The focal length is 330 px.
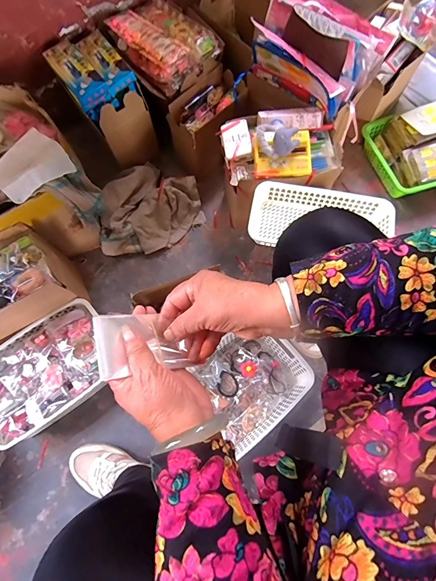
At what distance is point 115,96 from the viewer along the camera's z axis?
0.780 m

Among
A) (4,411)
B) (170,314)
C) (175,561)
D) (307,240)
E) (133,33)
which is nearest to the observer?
(175,561)

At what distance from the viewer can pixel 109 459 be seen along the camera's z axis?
0.666 metres

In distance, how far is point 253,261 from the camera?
0.875 meters

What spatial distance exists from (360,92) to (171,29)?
1.579 feet

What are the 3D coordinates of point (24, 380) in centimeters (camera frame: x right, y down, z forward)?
(-39.8, 18.5, 68.5)

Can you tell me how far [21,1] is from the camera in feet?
2.383

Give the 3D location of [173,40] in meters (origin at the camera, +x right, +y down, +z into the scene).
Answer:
(-0.105, -0.592, 0.790)

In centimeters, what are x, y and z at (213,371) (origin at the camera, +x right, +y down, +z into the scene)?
(-1.1, 18.0, 74.0)

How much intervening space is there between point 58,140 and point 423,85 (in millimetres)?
1076

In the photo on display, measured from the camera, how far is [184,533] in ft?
0.840

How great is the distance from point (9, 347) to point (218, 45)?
866mm

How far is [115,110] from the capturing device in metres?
0.793

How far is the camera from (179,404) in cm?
29.2

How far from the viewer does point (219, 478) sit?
10.75 inches

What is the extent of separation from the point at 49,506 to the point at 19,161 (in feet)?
2.324

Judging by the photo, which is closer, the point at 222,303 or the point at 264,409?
the point at 222,303

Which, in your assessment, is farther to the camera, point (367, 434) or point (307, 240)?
point (307, 240)

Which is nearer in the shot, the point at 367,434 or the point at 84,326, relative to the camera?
the point at 367,434

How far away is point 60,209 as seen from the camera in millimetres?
701

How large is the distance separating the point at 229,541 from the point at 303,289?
8.15 inches

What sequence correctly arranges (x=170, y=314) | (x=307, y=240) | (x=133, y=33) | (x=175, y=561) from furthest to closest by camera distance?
(x=133, y=33) → (x=307, y=240) → (x=170, y=314) → (x=175, y=561)

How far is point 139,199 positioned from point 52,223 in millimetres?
235
